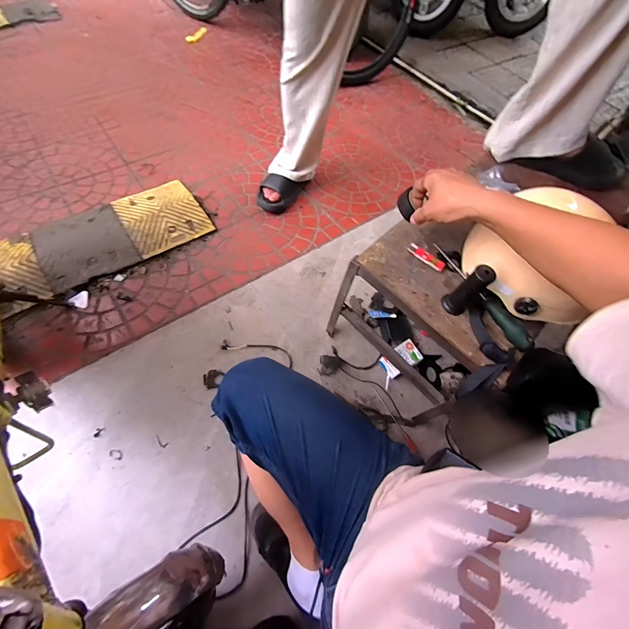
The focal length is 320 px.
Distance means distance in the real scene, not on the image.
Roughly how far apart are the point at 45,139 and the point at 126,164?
1.214 feet

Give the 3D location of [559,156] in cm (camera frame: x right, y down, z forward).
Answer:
(60.3, -38.8, 78.4)

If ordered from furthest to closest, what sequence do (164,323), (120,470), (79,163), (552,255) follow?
(79,163), (164,323), (120,470), (552,255)

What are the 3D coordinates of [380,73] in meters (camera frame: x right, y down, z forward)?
(0.347, -1.269, 1.681)

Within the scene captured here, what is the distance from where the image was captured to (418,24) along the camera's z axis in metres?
1.753

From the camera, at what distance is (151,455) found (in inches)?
29.89

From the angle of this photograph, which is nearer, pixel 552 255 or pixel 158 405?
pixel 552 255

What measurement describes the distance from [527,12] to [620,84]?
66.9 cm

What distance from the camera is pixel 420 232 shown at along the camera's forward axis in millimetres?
678

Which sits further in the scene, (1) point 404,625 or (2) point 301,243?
(2) point 301,243

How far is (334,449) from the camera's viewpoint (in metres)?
0.516

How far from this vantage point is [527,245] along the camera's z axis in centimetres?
42.1

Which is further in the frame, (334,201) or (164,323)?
(334,201)

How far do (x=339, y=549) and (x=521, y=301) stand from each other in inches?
19.75

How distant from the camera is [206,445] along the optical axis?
0.786 m

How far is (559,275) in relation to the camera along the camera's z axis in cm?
40.1

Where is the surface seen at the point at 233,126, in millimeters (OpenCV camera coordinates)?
(-356, -824, 1396)

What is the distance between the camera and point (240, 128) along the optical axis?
1.386m

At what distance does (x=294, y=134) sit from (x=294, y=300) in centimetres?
54.7

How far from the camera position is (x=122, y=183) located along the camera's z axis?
1.164 m

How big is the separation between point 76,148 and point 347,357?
1315 mm

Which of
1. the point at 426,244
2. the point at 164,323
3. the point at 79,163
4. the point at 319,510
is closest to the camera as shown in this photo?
the point at 319,510

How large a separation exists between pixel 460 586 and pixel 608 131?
5.566 ft
